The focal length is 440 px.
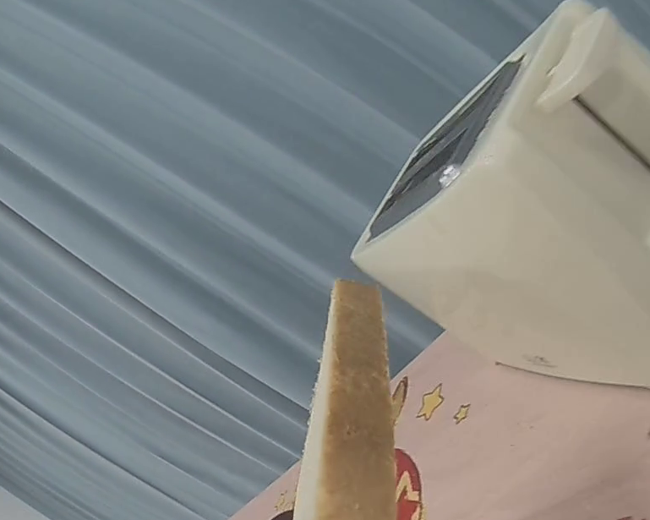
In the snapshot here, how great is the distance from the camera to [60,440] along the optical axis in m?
1.931

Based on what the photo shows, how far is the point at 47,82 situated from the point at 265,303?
0.807 meters

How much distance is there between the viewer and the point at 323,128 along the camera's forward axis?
884mm

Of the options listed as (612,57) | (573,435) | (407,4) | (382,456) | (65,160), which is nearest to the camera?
(382,456)

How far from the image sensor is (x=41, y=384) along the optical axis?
1.680 meters

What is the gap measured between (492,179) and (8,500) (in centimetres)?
408.3

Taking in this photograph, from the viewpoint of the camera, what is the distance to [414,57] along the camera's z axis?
2.580 feet

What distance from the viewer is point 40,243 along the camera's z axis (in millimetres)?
1234

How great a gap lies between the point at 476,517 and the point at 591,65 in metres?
0.272

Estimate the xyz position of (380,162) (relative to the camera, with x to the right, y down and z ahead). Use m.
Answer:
(0.113, -0.200, 0.891)

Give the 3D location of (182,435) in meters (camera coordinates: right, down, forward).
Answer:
(-0.561, 0.675, 1.572)

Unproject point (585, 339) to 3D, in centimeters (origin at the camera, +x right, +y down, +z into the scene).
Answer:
(13.2, 3.8, 19.9)

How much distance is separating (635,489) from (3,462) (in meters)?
3.494

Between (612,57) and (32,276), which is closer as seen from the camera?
(612,57)

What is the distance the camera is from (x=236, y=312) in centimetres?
120.5

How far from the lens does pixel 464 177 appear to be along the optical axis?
174 millimetres

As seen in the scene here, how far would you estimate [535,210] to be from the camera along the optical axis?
0.154 m

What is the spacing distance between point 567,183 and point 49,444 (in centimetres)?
261.6

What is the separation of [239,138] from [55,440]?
1.980 m

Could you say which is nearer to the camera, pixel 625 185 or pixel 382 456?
pixel 382 456

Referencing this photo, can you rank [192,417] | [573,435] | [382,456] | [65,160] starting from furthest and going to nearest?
1. [192,417]
2. [65,160]
3. [573,435]
4. [382,456]

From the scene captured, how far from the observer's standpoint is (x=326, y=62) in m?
0.824

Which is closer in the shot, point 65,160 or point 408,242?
point 408,242
